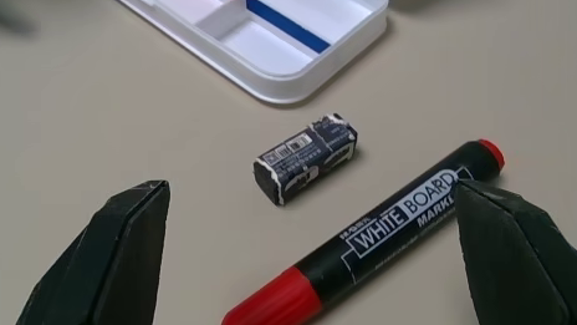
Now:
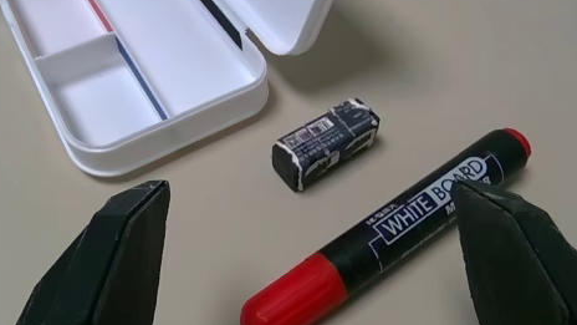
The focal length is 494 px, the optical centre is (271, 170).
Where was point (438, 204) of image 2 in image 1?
[409, 217]
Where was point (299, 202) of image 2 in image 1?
[279, 216]
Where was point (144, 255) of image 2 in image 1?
on the gripper
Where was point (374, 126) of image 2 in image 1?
[352, 140]
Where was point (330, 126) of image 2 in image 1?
[308, 142]
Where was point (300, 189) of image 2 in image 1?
[281, 203]
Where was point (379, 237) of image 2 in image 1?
[352, 250]
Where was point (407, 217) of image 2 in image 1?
[379, 230]
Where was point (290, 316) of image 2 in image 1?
out of view
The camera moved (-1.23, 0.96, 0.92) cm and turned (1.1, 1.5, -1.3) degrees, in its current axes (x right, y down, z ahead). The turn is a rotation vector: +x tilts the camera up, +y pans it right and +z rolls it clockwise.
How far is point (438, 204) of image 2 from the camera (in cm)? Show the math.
Same point in image 1: (409, 217)
Lens distortion: small
Without the rotation = (409, 217) rotated by (-1.1, -1.5, 1.3) degrees = (394, 229)
Shift in x = 394 - 438 = -44 px
Pixels from centre = 394 - 271 = 123 px
Depth = (focal length * move right - pixels from centre * move ahead) / shift = (494 * (-1.23) - 123 * 0.92) / (-44) = (-607.62 - 113.16) / (-44) = -720.78 / (-44) = 16.4 cm
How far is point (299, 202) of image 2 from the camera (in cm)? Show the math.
Same point in image 1: (279, 216)
Lens distortion: small
Without the rotation = (279, 216) rotated by (-1.1, -1.5, 1.3) degrees = (265, 226)
Shift in x = 265 - 299 = -34 px
Pixels from centre = 265 - 271 = -6 px
Depth = (focal length * move right - pixels from centre * move ahead) / shift = (494 * (-1.23) - (-6) * 0.92) / (-34) = (-607.62 - (-5.52)) / (-34) = -602.1 / (-34) = 17.7 cm
